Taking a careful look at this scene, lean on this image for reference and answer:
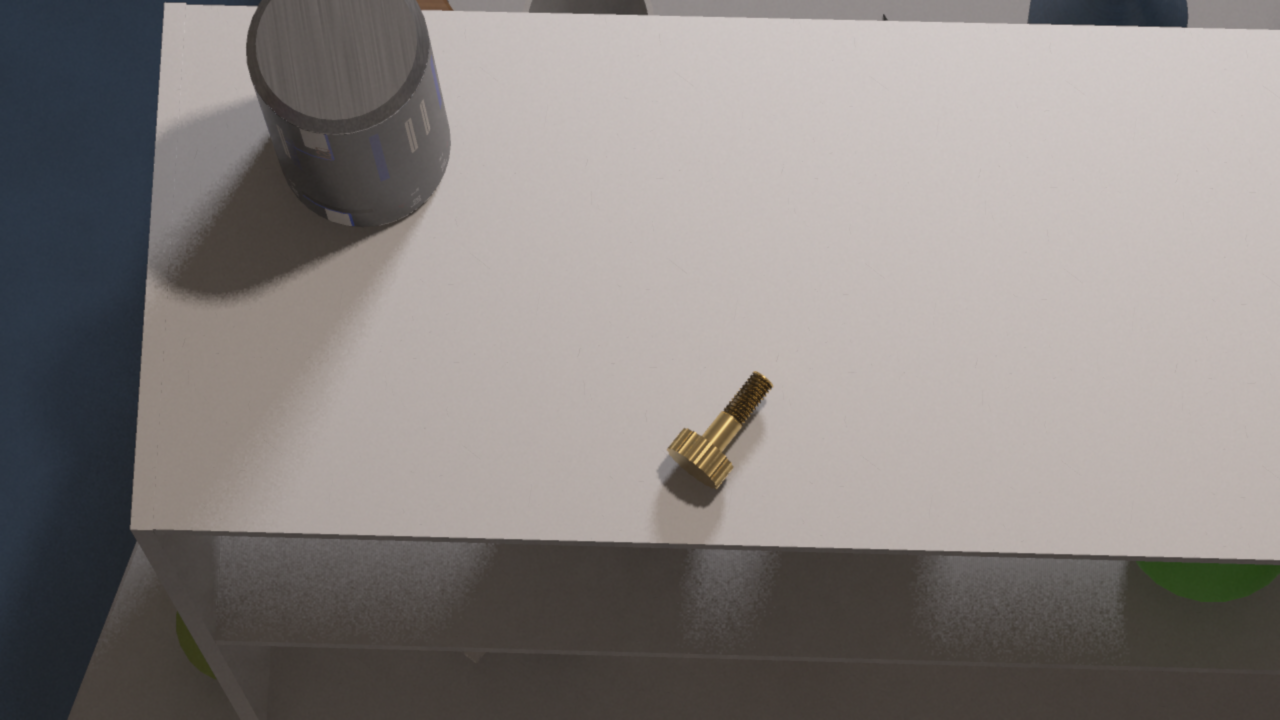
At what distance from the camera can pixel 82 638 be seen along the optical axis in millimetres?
3138

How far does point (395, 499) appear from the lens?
178.3cm

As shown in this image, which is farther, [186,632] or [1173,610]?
[186,632]

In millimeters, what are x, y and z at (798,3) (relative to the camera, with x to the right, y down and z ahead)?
(83, -186, 2476)

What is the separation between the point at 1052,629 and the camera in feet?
6.452

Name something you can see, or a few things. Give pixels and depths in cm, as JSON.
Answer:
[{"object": "bolt", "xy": [718, 435], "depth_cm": 176.8}]

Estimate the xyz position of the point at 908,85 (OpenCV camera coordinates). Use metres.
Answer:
(0.103, -0.105, 1.820)

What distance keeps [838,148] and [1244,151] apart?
0.154 metres

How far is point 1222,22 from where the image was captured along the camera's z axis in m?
2.466

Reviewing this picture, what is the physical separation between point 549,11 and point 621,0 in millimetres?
37

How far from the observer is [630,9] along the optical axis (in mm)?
2412

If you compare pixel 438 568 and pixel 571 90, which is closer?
pixel 571 90

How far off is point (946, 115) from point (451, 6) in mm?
625

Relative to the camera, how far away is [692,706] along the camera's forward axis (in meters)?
2.166

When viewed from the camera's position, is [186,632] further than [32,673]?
No

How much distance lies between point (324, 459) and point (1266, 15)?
83.9cm

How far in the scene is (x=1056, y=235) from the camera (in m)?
1.803

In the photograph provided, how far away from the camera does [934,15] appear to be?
2.471 m
